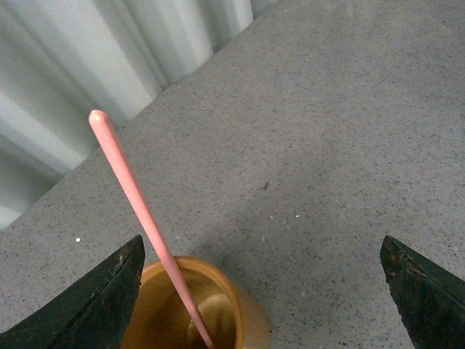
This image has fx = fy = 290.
If I want to set a napkin beside the pink chopstick at (99, 120) on the side away from the cup at (236, 320), which side of the pink chopstick at (99, 120) is that in the image, right or left? Return JSON.
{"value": "left"}

Suppose a pointer is wrongly resting on the cup at (236, 320) instead of the pink chopstick at (99, 120). To fix it, should it slide right or left in the picture? Return JSON.
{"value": "left"}

